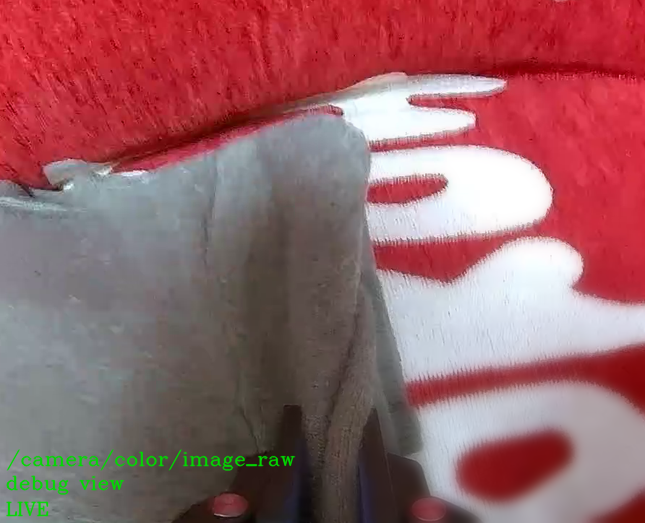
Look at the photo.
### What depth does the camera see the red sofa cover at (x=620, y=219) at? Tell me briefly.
Approximately 8.8 in.

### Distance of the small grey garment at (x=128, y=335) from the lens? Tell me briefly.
I'd say 6.1 in.

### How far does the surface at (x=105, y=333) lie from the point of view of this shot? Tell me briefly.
6.2 in.

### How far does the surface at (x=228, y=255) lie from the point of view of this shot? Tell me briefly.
Somewhere near 6.3 in.

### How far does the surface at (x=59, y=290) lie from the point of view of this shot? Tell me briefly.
6.9 in, roughly.

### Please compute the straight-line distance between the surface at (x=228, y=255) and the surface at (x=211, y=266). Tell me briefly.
Around 0.3 in, point to point.

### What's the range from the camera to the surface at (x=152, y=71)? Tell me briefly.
Maybe 7.7 in.

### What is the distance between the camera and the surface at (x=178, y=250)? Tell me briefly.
I'd estimate 6.7 in.

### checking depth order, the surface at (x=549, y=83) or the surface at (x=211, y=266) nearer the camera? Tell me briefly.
It's the surface at (x=211, y=266).

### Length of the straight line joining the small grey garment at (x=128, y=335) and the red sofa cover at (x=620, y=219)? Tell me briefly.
Somewhere around 10.6 in.

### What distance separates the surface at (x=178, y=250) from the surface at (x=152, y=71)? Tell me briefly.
Close to 3.9 in.

